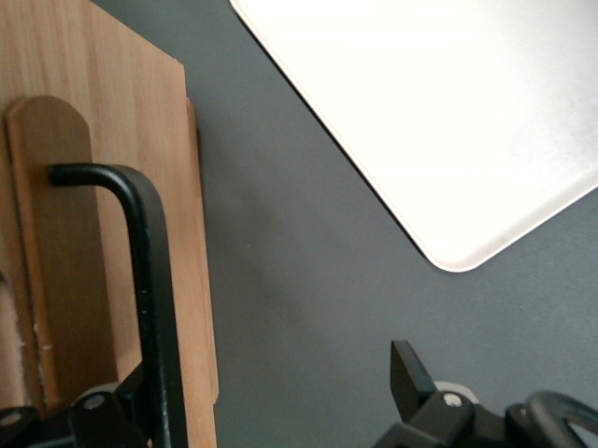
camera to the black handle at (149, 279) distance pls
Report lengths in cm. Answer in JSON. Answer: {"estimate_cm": 10.9}
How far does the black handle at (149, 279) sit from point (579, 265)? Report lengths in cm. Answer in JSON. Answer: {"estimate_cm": 40.3}
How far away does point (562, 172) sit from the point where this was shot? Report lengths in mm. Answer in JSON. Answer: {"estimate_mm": 342}
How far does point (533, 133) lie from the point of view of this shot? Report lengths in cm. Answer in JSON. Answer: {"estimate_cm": 34.1}
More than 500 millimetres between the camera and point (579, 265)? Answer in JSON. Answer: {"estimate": false}
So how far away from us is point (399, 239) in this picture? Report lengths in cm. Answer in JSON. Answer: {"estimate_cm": 37.5}
